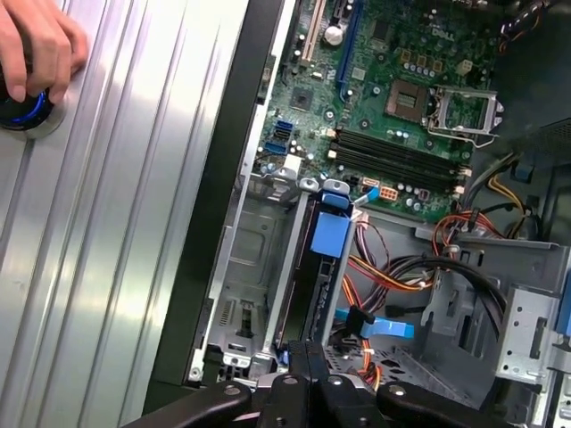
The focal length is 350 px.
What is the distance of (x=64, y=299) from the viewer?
14.33 inches

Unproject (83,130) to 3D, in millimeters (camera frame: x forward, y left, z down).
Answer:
(367, 212, -93)

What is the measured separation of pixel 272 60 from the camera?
0.215 meters

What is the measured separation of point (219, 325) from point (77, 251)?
7.99 inches

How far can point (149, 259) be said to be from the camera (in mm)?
373

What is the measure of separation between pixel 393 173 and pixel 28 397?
0.444 meters

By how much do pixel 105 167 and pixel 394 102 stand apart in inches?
12.41

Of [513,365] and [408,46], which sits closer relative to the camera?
[513,365]

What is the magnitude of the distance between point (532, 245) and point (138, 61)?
0.407 metres

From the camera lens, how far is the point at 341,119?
37.4 centimetres

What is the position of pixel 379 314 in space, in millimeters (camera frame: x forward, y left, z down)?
(391, -104, 106)

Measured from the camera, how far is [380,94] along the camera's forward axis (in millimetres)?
379

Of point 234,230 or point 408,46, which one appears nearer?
point 234,230

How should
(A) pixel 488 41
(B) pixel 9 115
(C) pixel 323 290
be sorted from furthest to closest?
(A) pixel 488 41
(B) pixel 9 115
(C) pixel 323 290

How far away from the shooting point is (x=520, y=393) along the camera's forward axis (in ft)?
0.812

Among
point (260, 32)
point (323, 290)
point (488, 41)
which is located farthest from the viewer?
point (488, 41)

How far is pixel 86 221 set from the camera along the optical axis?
1.203 ft

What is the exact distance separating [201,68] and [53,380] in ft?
1.191

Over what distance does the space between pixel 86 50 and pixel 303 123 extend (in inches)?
9.45

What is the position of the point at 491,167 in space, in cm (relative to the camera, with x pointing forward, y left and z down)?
(38.7, -22.7, -5.7)

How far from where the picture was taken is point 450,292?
13.41 inches

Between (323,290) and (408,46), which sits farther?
(408,46)

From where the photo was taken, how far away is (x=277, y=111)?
0.365 m
